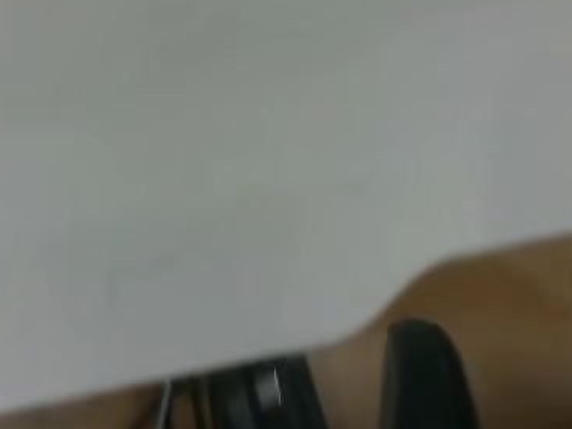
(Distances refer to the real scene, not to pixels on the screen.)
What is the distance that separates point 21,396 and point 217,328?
83 mm

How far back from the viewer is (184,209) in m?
0.397

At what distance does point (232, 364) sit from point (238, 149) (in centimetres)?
29.2

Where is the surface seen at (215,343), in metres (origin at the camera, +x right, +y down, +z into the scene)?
(-0.009, 0.016, 0.118)

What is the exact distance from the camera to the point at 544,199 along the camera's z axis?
0.402 meters

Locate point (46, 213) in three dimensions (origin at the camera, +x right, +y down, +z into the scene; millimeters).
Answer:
(-99, 0, 395)

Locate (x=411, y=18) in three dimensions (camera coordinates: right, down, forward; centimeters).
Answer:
(5.3, -8.4, 40.9)

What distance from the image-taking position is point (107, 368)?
0.388 meters

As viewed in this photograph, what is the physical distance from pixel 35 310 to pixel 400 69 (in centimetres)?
18.2

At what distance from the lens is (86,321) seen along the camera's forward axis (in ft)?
1.280

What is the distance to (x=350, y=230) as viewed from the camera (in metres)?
0.398

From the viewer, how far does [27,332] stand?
15.31 inches

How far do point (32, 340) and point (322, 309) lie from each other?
118 millimetres

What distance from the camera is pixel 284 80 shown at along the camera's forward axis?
0.404 meters

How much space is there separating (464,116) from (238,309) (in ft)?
0.407

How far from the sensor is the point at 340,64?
406mm

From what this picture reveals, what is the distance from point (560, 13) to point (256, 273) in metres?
0.170

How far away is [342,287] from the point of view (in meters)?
0.395
